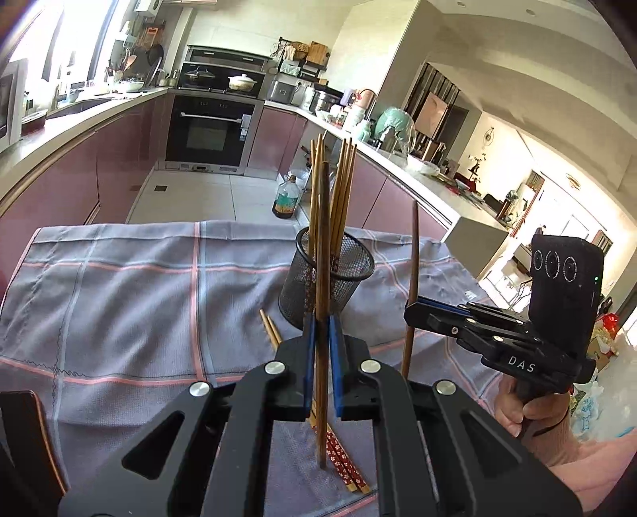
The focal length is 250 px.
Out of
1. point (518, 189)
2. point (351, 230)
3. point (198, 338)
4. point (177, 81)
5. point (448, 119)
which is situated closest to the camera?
point (198, 338)

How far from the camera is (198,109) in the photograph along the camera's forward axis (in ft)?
5.421

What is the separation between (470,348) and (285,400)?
13.2 centimetres

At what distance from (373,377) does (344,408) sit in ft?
0.047

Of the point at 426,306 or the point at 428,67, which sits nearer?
the point at 426,306

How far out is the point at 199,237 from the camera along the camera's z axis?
322 mm

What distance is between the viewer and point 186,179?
1884 mm

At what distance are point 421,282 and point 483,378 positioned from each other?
224mm

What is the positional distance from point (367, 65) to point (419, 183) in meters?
1.514

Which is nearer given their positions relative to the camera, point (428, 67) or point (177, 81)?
point (177, 81)

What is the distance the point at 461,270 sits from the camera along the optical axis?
565mm

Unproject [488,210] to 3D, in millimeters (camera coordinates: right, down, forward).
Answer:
(1591, -442, 1899)

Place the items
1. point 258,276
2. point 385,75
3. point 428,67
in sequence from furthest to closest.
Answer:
point 428,67 > point 385,75 > point 258,276

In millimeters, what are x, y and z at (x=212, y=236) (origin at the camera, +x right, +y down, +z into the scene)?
(-158, -30, 335)

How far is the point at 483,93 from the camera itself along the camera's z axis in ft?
8.476

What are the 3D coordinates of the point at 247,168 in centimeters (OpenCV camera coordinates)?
(-72.2, -88.2, 224.0)

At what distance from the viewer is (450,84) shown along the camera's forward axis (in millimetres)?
2814

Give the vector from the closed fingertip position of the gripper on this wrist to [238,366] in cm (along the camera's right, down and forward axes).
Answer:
(-8.0, 7.2, 8.3)

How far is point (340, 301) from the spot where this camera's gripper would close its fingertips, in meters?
0.134

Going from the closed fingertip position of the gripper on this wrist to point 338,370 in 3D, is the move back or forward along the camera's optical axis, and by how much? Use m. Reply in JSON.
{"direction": "back", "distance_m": 0.051}

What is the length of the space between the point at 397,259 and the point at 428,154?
1064 millimetres

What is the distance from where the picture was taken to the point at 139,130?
3.533ft

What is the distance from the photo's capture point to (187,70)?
1565mm

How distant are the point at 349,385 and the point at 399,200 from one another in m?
1.016

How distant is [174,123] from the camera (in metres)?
1.634

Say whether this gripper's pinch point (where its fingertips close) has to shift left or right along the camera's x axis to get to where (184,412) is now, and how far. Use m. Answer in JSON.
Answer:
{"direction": "left", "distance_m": 0.040}

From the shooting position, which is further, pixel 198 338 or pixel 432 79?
pixel 432 79
